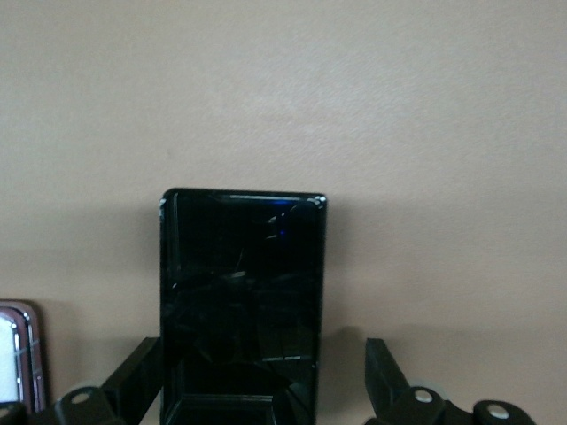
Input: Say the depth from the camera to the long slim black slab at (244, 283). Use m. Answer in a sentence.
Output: The depth of the long slim black slab at (244, 283) is 0.144 metres.
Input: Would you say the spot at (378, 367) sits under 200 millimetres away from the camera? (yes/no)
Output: yes
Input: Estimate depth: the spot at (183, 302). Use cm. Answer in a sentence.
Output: The spot at (183, 302) lies at roughly 14.4 centimetres from the camera.
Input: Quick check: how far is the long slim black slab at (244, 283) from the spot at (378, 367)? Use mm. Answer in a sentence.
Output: The real-world distance between the long slim black slab at (244, 283) and the spot at (378, 367) is approximately 61 millimetres.
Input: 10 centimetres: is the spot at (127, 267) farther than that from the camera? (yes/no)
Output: yes
